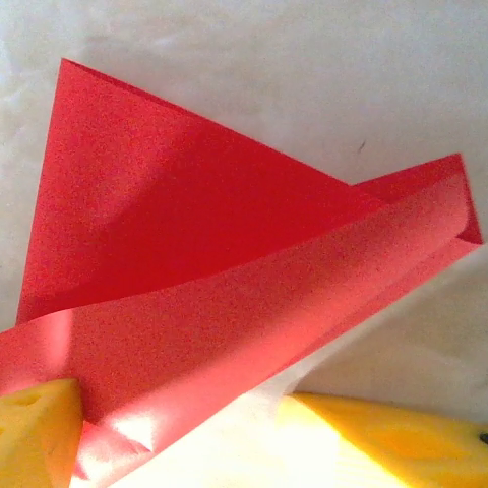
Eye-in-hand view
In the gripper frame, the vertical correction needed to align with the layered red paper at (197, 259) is 3.5 cm up.
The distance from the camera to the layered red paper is 8.1 cm.
